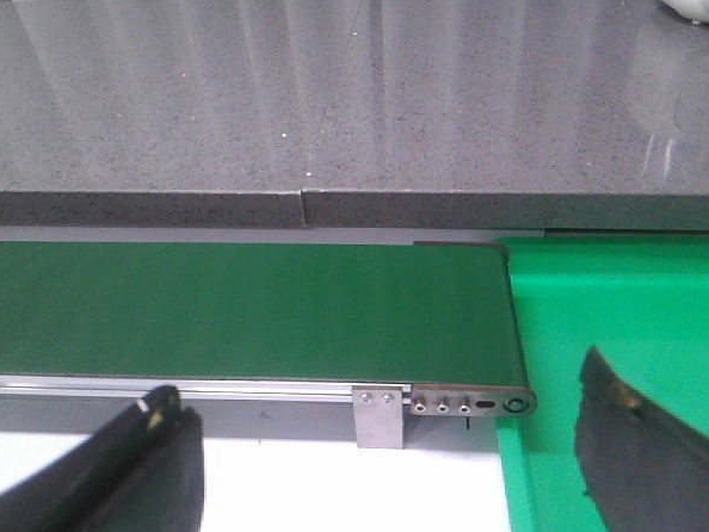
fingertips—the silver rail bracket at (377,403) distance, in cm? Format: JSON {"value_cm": 28.4}
